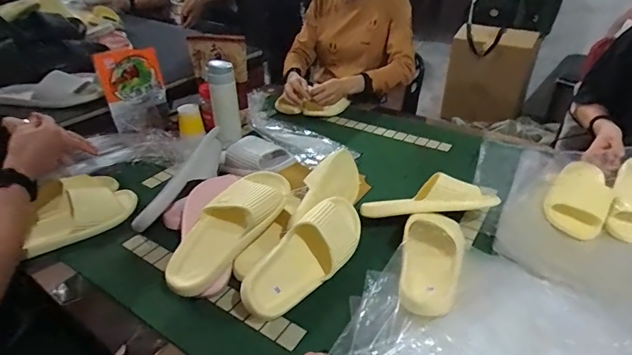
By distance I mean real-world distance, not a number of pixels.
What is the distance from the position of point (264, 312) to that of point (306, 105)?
2.276 feet

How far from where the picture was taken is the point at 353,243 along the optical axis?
69.1 cm

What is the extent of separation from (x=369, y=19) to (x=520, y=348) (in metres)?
1.053

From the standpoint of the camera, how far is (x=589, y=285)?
628 millimetres

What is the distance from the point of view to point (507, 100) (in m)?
2.313

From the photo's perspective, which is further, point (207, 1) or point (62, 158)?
point (207, 1)

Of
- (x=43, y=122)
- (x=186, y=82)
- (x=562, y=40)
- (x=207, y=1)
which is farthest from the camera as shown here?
(x=562, y=40)

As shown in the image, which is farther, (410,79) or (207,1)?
(207,1)

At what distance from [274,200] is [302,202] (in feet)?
0.199

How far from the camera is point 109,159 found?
94.8 centimetres

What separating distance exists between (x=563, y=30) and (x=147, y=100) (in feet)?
6.958

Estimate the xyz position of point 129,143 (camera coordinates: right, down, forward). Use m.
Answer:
(-0.463, -0.086, 0.997)

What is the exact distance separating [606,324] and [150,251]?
0.724 meters

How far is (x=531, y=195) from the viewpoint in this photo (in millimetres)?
795

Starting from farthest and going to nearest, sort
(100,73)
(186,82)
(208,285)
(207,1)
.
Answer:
(207,1) → (186,82) → (100,73) → (208,285)

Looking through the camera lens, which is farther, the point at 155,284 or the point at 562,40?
the point at 562,40

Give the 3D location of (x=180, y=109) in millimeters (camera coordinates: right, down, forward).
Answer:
(-346, -174, 1025)

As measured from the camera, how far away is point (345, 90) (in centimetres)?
116.7

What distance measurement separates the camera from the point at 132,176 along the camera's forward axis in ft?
3.040

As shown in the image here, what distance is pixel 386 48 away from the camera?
1285 millimetres

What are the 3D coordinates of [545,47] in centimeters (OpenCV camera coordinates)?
(125.4, -70.8, 218.7)

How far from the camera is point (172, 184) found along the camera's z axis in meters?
0.792

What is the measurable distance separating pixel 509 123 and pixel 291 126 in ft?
4.445
